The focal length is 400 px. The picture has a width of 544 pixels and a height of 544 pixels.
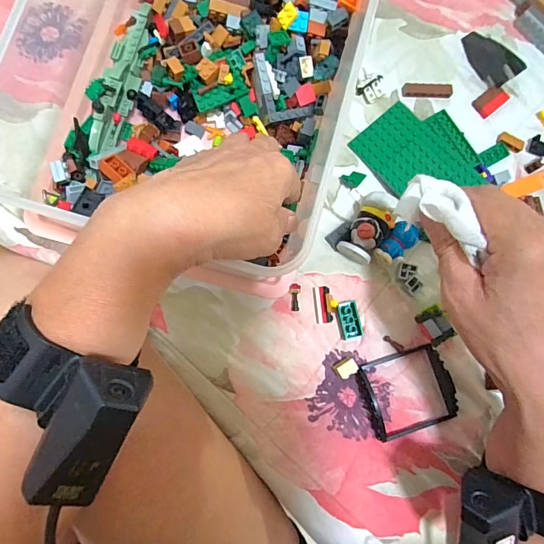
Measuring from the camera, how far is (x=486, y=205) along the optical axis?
9.13 inches

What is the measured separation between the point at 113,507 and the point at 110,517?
0.010 metres

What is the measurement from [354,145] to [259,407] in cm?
25.4

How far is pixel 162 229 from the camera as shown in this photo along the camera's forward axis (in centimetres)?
18.4

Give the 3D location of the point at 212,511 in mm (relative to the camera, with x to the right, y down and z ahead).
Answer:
(-43, 172, 284)

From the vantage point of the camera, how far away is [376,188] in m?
0.365

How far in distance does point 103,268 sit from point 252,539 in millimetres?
263

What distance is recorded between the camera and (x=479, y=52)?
0.394 meters

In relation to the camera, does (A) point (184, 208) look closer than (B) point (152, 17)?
Yes

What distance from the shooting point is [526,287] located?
8.25 inches

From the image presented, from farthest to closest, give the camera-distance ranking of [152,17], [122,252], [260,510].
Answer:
[152,17] → [260,510] → [122,252]

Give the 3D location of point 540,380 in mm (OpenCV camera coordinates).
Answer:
(147, 60, 217)

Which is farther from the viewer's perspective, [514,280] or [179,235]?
[514,280]

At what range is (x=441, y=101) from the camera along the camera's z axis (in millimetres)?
390

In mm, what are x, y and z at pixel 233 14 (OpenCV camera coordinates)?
(-34, -223, 344)

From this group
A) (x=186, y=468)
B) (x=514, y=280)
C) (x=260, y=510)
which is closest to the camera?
(x=514, y=280)

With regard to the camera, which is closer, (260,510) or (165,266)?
(165,266)

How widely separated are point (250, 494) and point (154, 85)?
0.359 meters

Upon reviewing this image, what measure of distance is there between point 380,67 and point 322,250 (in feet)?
0.626

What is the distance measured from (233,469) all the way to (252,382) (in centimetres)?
6.7

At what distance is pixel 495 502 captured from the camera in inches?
9.35

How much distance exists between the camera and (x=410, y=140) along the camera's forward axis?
366 millimetres

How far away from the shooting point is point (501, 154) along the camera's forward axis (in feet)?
1.256
